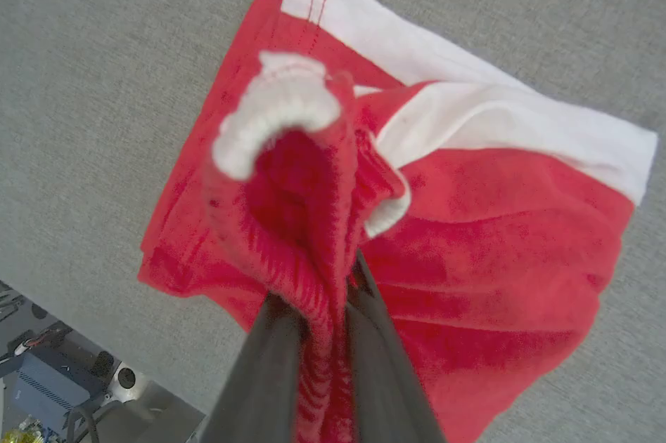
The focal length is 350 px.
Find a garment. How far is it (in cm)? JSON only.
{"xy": [480, 145], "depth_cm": 13.5}
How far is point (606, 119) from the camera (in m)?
0.13
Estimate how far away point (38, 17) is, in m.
0.17
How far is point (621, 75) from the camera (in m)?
0.14
